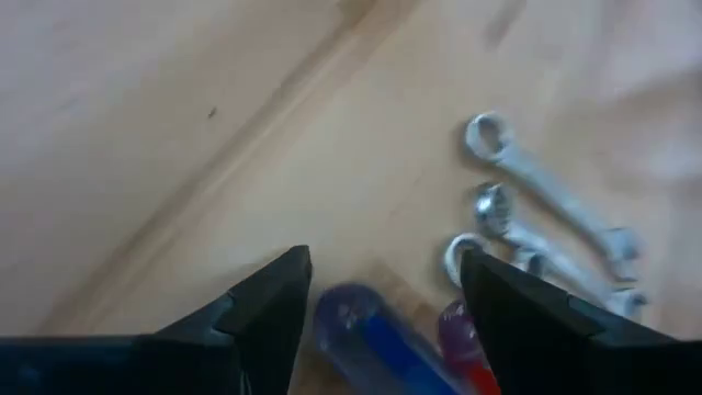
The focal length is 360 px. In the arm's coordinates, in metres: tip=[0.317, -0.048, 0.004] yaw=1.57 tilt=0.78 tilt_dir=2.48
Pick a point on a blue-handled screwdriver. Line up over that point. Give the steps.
Blue-handled screwdriver: at (357, 328)
Where the gripper would land: (367, 265)
Gap right in the picture ≈ -0.012 m
Gap up in the picture ≈ -0.019 m
Picture right, in the arm's axes = (cos(yaw), sin(yaw)) = (cos(1.57), sin(1.57)) = (0.001, 1.000)
Picture up, in the arm's axes = (-sin(yaw), cos(yaw)) = (-1.000, 0.001)
Move = gap right × picture right + gap up × picture up = -0.012 × (0.001, 1.000) + (-0.019) × (-1.000, 0.001) = (0.019, -0.012) m
Target = tip + move = (0.317, -0.048) + (0.019, -0.012) = (0.336, -0.060) m
Distance to move = √(0.019² + (-0.012)²) = 0.022 m
Already lined up (within 0.02 m)? 0.022 ≥ 0.02, so no
